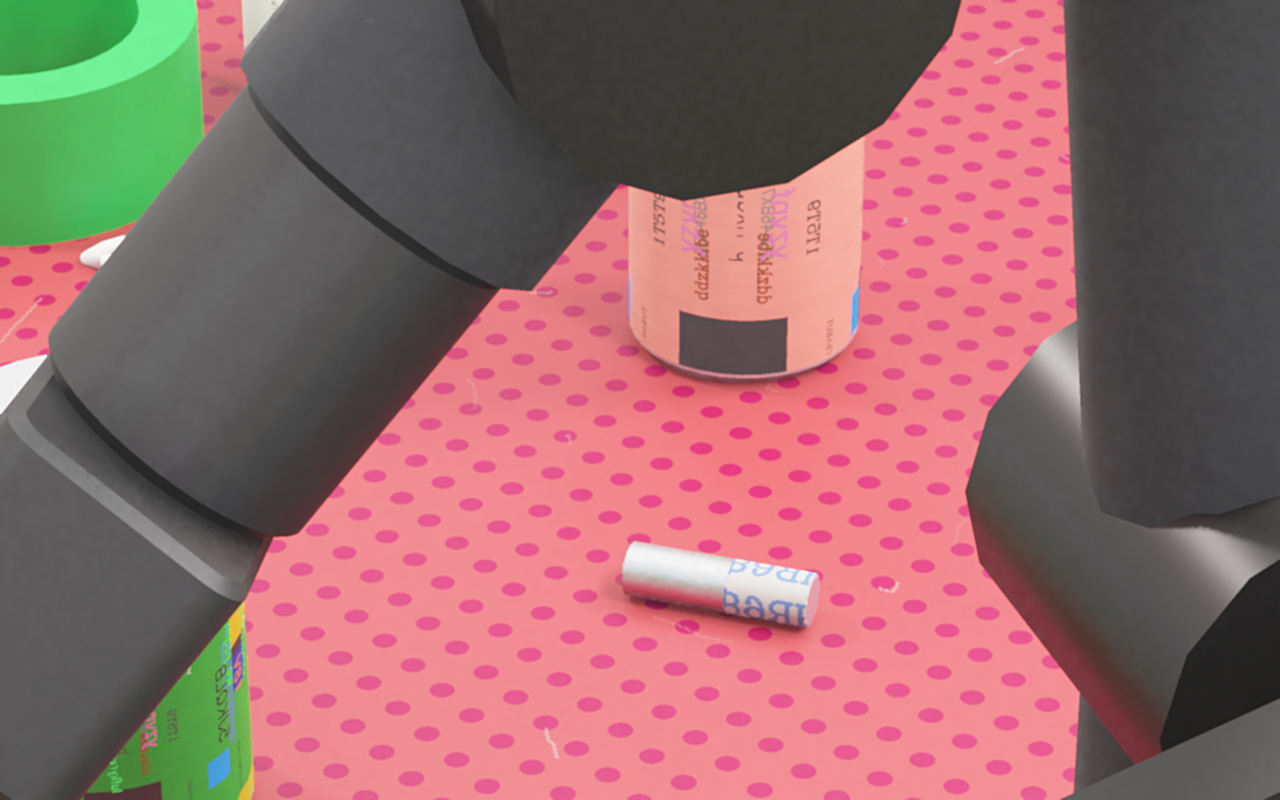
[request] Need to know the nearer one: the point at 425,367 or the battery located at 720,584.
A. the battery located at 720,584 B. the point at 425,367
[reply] B.
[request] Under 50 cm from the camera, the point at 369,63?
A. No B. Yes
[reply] A.
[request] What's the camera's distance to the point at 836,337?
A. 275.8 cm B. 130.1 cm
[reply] B.
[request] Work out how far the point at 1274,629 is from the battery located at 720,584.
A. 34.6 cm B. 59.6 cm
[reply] A.
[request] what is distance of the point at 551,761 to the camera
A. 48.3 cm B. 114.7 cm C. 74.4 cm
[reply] B.
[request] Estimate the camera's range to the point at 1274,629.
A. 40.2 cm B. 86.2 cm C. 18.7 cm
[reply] B.
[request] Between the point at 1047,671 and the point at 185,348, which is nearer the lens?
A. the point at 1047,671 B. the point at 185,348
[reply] B.
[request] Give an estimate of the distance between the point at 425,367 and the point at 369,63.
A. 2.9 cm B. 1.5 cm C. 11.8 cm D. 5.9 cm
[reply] D.
